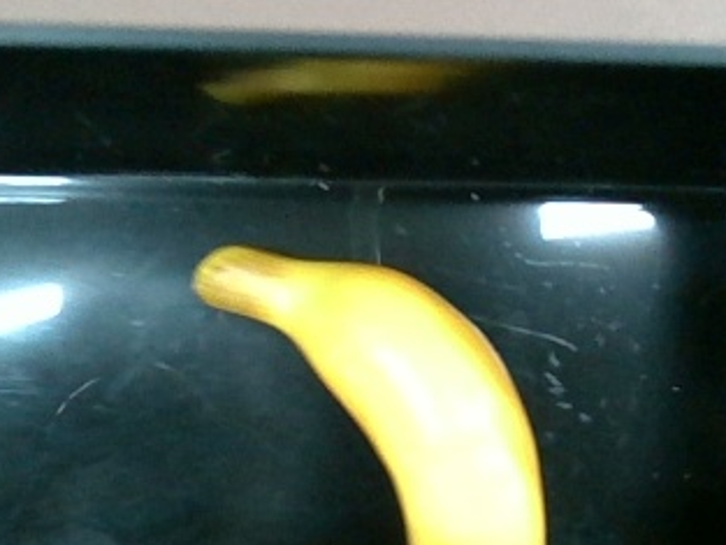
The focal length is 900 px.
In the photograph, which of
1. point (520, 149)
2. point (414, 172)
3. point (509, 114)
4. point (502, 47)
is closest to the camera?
point (502, 47)

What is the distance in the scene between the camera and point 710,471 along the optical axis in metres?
0.245

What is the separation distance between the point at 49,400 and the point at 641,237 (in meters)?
0.168

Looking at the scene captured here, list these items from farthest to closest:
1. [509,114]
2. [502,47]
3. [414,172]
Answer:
[414,172]
[509,114]
[502,47]

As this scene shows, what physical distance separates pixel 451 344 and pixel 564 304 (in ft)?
0.162

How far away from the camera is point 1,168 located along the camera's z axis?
9.63 inches

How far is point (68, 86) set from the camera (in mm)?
173

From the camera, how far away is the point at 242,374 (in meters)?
0.247

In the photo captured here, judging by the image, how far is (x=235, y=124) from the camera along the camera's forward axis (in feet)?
0.651

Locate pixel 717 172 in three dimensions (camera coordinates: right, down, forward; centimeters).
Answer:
(9.5, -2.7, 23.8)

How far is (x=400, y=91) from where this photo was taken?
172mm

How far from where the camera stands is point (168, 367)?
0.247m

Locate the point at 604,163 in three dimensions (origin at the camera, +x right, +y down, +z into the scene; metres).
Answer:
(0.062, -0.028, 0.228)

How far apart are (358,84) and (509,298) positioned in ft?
0.323

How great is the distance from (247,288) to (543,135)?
0.084m

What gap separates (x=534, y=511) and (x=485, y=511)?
0.012 metres

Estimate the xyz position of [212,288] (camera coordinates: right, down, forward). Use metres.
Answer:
(-0.039, 0.005, 0.236)

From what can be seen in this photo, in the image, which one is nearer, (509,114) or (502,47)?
(502,47)

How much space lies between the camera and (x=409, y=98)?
0.175m

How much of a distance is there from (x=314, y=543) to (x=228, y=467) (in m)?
0.032

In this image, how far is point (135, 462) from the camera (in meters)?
0.247

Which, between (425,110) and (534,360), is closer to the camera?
(425,110)

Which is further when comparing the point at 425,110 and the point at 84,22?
the point at 84,22
